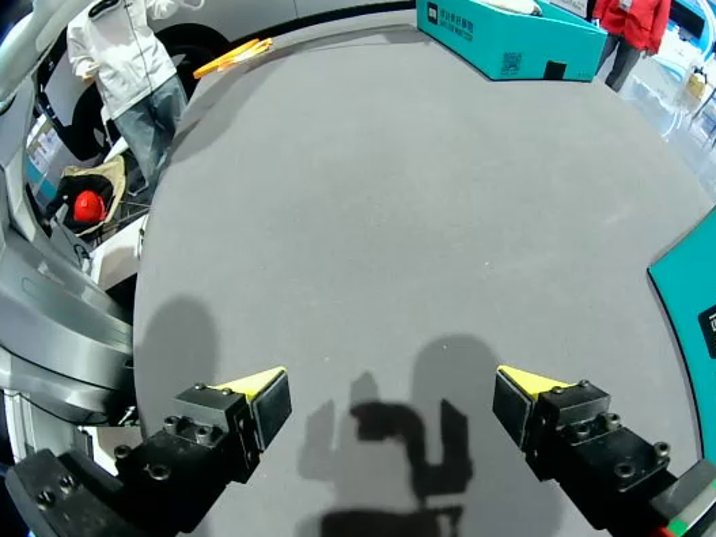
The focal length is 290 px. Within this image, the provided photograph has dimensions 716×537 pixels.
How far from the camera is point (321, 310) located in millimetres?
256

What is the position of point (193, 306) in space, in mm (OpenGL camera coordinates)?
(-184, -41, -282)

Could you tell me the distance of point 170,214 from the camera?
1.182 ft

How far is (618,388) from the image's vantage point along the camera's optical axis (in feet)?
0.543

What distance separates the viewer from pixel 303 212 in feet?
1.017

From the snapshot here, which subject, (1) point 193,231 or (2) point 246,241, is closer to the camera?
(2) point 246,241

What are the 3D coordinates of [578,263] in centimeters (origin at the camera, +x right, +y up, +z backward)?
(22.0, 0.6, -22.9)

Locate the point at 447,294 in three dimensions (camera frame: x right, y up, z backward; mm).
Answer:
(78, -23, -242)

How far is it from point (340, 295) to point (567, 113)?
464 millimetres

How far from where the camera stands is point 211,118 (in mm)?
472

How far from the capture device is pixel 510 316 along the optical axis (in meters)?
0.222

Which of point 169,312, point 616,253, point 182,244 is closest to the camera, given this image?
point 616,253

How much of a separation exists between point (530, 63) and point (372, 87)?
0.297m

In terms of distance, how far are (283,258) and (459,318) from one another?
0.180 metres

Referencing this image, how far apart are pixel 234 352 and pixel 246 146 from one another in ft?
1.008

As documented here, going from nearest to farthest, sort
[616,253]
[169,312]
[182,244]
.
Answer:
1. [616,253]
2. [169,312]
3. [182,244]

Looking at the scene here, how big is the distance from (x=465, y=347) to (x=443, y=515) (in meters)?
0.147

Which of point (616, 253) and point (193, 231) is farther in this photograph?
point (193, 231)

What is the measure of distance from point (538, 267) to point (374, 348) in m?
0.173

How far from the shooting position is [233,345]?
0.833ft

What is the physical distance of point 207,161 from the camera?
40.0 cm

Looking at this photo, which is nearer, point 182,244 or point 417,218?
point 417,218

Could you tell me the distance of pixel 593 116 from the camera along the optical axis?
0.328 meters
